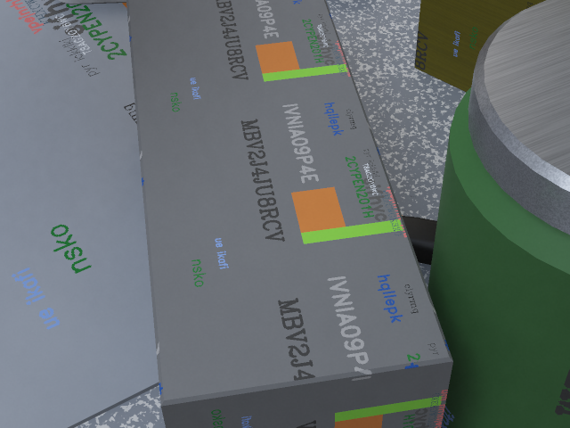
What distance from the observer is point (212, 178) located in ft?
0.833

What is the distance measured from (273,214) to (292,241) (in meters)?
0.011

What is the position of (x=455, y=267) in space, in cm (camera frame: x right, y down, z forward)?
(4.2, 1.3, 22.7)

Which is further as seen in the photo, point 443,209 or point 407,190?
point 407,190

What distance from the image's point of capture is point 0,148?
369mm

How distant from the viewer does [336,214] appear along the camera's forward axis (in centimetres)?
24.4

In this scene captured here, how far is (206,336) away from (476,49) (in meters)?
0.204

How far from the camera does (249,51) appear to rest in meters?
0.294

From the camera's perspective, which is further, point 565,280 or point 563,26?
point 563,26

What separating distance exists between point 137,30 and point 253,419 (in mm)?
144

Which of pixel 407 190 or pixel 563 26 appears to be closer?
pixel 563 26

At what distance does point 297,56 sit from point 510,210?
11.2cm

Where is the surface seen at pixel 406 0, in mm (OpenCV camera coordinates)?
(57, -100, 438)

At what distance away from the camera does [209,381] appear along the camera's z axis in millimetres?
209

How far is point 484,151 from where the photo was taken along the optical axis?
0.670 ft

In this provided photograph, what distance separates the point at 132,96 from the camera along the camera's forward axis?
15.36 inches

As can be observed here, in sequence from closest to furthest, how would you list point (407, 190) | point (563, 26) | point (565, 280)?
point (565, 280)
point (563, 26)
point (407, 190)

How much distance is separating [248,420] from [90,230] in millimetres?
143

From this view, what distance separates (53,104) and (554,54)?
236 millimetres

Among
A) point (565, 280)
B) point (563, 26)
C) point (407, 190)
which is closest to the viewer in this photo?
point (565, 280)

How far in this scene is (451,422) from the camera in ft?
0.859

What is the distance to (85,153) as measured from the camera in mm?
366

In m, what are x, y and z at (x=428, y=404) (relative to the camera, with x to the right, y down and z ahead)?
(0.034, 0.046, 0.223)
